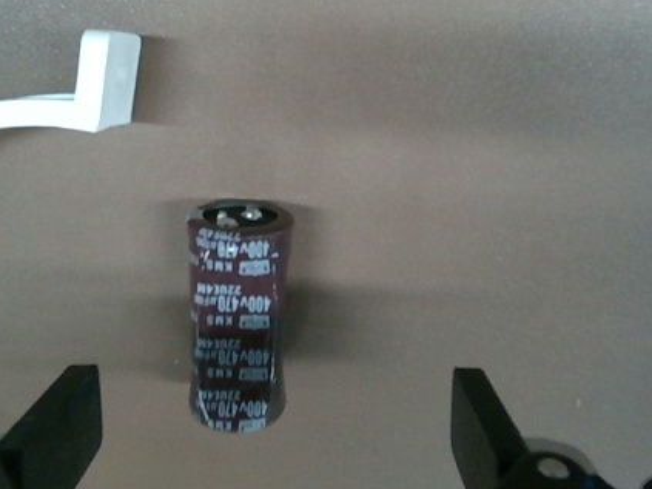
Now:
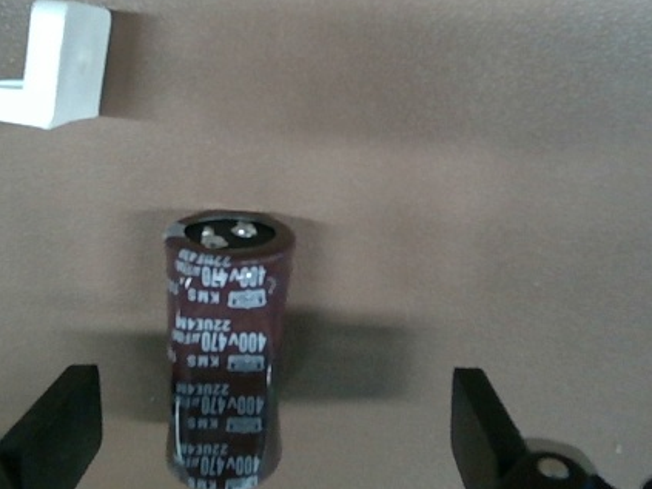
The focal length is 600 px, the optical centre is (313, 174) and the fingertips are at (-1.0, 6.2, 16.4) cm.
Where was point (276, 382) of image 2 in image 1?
[280, 338]
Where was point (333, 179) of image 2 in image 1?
[326, 172]
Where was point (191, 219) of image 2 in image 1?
[208, 206]
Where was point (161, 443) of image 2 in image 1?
[185, 389]
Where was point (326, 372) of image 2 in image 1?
[323, 334]
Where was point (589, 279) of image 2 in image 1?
[546, 255]
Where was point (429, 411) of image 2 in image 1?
[414, 367]
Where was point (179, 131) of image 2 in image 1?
[197, 134]
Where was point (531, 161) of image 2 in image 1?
[492, 154]
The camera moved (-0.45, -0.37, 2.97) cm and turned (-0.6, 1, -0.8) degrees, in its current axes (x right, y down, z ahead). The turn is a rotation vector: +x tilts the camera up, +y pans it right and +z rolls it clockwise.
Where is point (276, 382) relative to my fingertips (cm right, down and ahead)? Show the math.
Match in image 1: (280, 338)
Lens distortion: small
Without the rotation = (280, 338) rotated by (0.6, -1, 0.8) degrees = (267, 331)
Parallax in y = 331 - 382 = -51 px
Pixels from centre = 331 - 174 = 157 px
Depth = (focal length · move down - pixels from centre · move ahead) / parallax = (600 · (-0.37) - 157 · 2.97) / (-51) = (-222 - 466.29) / (-51) = -688.29 / (-51) = 13.5 cm
Right of the camera = (x - centre x) · depth / focal length = (276 - 313) · 13.5 / 600 = -0.8 cm
Down from the camera = (y - centre y) · depth / focal length = (382 - 174) · 13.5 / 600 = 4.7 cm
Offset = (right, down, depth) - fingertips = (-0.8, 4.7, 13.5) - (-1.0, 6.2, 16.4) = (0.2, -1.5, -2.9) cm
Would closing now pinch that exact spot? maybe
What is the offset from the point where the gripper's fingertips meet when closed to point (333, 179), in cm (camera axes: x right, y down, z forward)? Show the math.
Match in image 1: (326, 172)
Lens distortion: small, but the shift is too small to rely on once the turn is undone
Estimated depth ≈ 15.0 cm
Right of the camera = (x - centre x) · depth / focal length = (333 - 313) · 15.0 / 600 = 0.5 cm
Down from the camera = (y - centre y) · depth / focal length = (179 - 174) · 15.0 / 600 = 0.1 cm
Offset = (right, down, depth) - fingertips = (0.5, 0.1, 15.0) - (-1.0, 6.2, 16.4) = (1.5, -6.1, -1.4) cm
Would closing now pinch that exact spot? no
